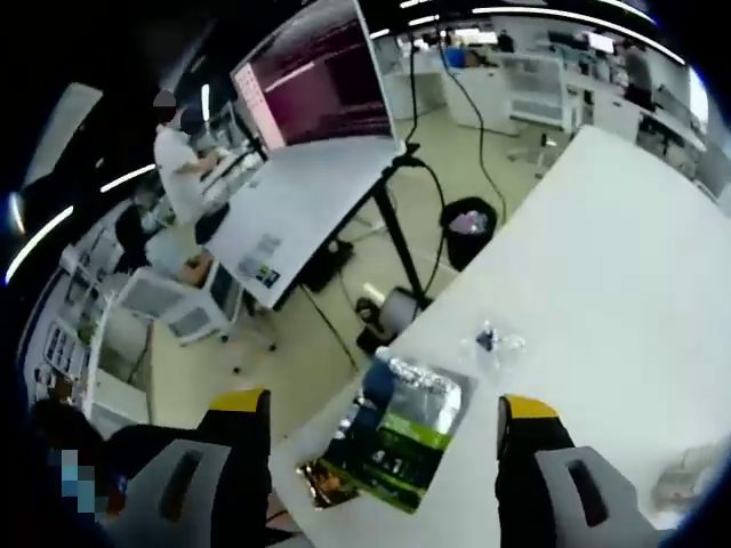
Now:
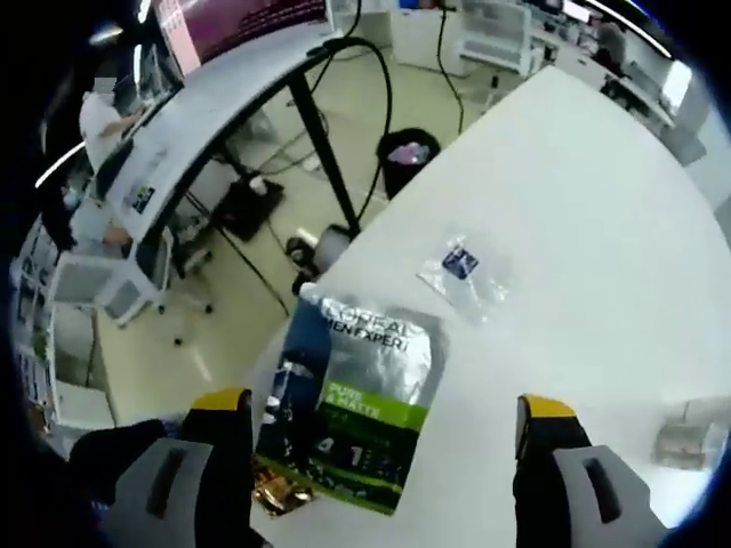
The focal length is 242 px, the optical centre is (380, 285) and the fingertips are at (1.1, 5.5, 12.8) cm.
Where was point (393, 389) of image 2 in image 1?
[431, 422]
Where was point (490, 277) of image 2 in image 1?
[509, 350]
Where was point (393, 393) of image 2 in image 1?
[431, 425]
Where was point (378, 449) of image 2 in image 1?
[413, 462]
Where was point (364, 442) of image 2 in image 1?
[405, 456]
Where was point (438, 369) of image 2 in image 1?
[462, 412]
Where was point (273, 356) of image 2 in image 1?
[349, 395]
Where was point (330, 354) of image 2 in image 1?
[392, 395]
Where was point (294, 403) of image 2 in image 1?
[361, 426]
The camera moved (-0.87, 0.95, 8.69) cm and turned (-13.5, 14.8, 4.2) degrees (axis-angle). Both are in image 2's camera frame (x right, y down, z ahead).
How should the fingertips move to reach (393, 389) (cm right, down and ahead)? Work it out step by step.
Same point in image 1: (431, 422)
Lens distortion: too large to triangulate
Estimated depth ≈ 15.2 cm
Right of the camera ≈ 0.9 cm
Down from the camera ≈ 7.0 cm
Offset = (right, down, depth) − fingertips = (0.9, 7.0, 15.2) − (1.1, 5.5, 12.8) = (-0.2, 1.5, 2.4) cm
Between the fingers? no
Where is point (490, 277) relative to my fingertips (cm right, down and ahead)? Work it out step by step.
Same point in image 1: (509, 350)
Lens distortion: too large to triangulate
Estimated depth ≈ 17.2 cm
Right of the camera ≈ 8.4 cm
Down from the camera ≈ -0.6 cm
Offset = (right, down, depth) − fingertips = (8.4, -0.6, 17.2) − (1.1, 5.5, 12.8) = (7.3, -6.1, 4.4) cm
Between the fingers? no
